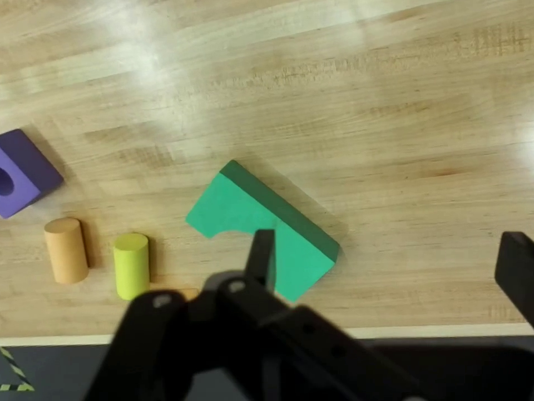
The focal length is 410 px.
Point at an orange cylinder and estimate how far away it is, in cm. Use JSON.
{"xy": [68, 253], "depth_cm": 50.2}
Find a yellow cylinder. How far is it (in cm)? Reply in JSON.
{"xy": [132, 268], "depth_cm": 48.7}
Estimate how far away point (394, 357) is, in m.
0.09
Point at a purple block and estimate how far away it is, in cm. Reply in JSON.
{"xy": [9, 172], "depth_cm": 45.7}
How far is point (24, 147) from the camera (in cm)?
46.8
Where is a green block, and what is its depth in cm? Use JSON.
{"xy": [257, 211], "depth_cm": 41.6}
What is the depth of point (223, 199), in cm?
41.8
